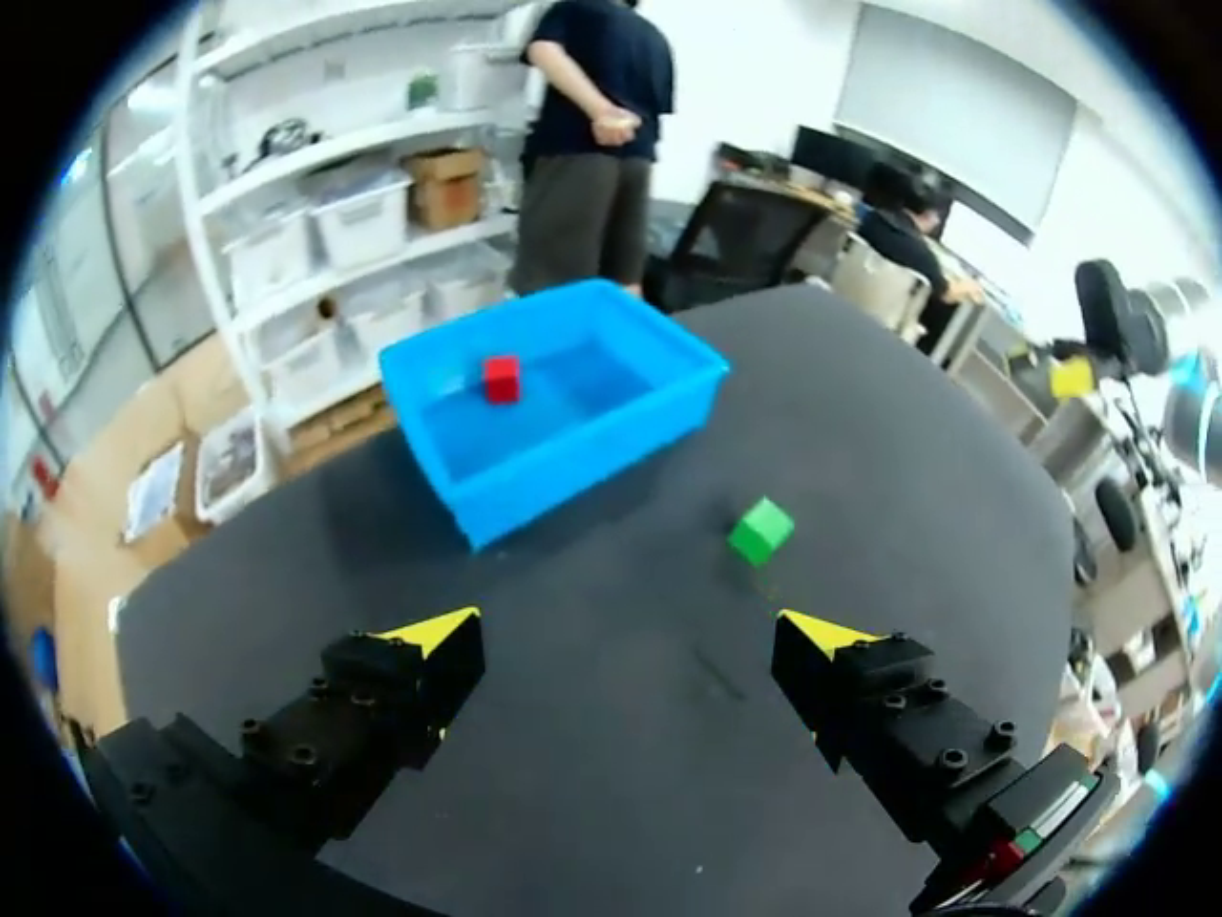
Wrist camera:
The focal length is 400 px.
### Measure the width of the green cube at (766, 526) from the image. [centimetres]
Just about 4.0 centimetres.

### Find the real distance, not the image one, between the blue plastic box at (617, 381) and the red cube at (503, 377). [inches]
Roughly 4.3 inches in a straight line.

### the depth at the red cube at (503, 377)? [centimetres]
31.5 centimetres.

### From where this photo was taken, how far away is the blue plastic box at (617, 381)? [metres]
Around 0.374 metres.

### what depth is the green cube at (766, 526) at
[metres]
Approximately 0.260 metres.

